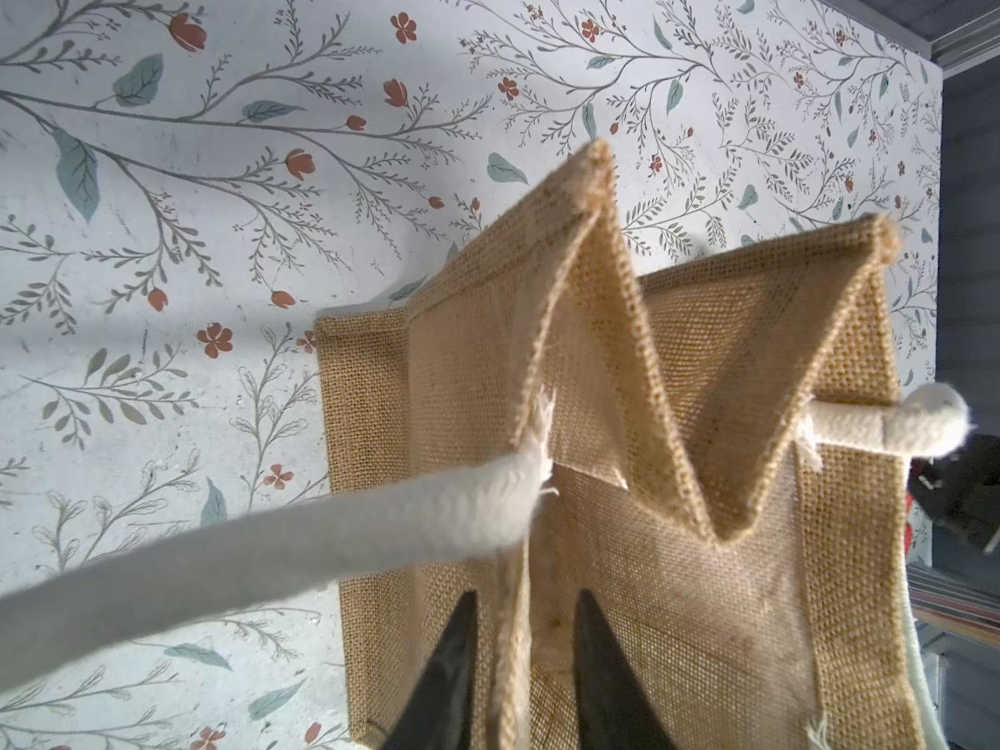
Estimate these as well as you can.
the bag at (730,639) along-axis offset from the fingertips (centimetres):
4.1
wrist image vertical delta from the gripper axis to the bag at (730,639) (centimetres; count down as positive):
7.4
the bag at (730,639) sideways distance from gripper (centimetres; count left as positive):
-8.2
